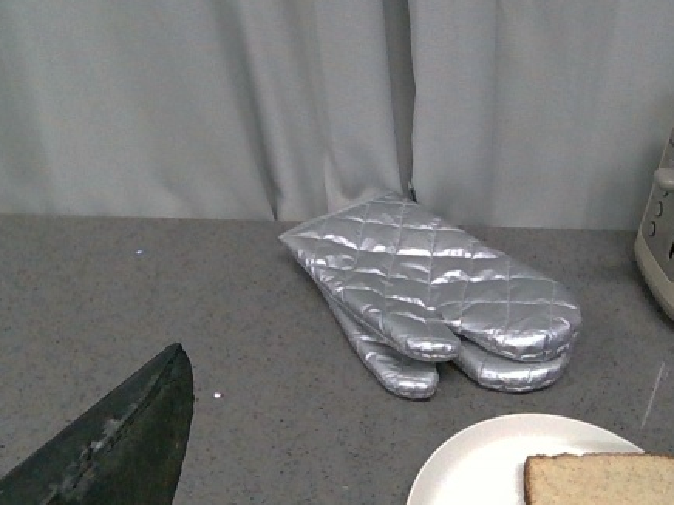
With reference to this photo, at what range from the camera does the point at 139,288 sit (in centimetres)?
59.5

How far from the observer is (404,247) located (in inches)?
22.89

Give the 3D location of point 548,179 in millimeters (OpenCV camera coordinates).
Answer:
(226, -78, 645)

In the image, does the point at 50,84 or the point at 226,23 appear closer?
the point at 226,23

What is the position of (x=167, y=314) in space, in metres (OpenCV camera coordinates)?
(-0.149, 0.055, 0.561)

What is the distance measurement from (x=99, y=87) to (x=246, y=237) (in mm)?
207

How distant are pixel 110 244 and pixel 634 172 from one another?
21.69 inches

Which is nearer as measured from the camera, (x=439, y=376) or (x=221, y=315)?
(x=439, y=376)

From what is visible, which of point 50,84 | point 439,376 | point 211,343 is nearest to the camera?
point 439,376

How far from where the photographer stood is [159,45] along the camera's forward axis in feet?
1.963

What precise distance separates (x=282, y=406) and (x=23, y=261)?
332 millimetres

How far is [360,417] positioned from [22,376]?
269 mm

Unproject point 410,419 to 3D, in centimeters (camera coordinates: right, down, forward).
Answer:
(5.5, 12.4, 45.6)

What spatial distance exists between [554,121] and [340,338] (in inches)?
12.16

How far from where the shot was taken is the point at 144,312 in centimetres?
56.4

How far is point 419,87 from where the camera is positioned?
0.583m

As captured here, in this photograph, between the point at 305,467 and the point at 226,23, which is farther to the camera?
the point at 226,23

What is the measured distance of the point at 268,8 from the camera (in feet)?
1.899

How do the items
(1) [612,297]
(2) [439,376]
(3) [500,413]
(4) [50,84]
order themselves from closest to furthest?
1. (3) [500,413]
2. (2) [439,376]
3. (1) [612,297]
4. (4) [50,84]

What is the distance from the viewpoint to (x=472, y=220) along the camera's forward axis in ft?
2.203

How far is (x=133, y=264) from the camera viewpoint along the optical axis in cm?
62.7

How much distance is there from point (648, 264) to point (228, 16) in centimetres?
45.8

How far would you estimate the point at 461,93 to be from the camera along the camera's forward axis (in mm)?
581
